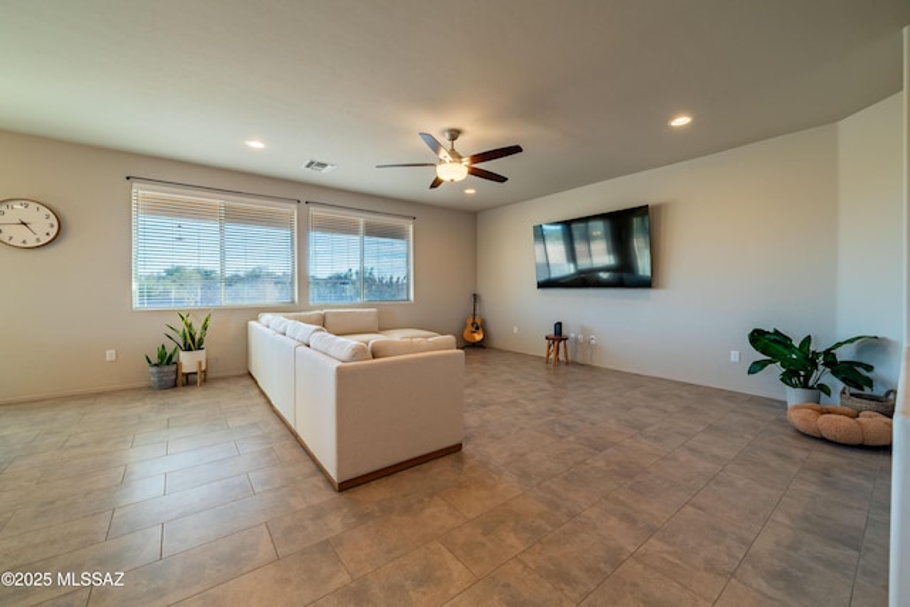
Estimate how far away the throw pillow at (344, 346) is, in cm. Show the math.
Edges: (309, 339), (371, 357)
Physical size: about 41.0 cm
Size in the image = sqrt((371 - 309)^2 + (357 - 339)^2) = 65 px
Focal length: about 350 px
Depth = focal length * physical size / size in the image = 350 * 41.0 / 65 = 220.8 cm
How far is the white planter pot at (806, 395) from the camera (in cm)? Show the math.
Edges: (785, 394), (822, 394)
Physical size: about 33.4 cm
Size in the image = 822 - 785 = 37 px
Depth = focal length * physical size / size in the image = 350 * 33.4 / 37 = 315.9 cm
